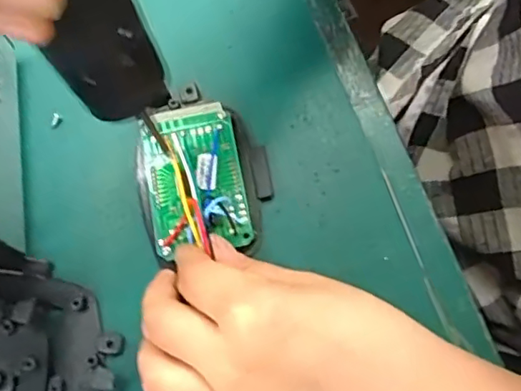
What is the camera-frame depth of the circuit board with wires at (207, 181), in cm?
28.9
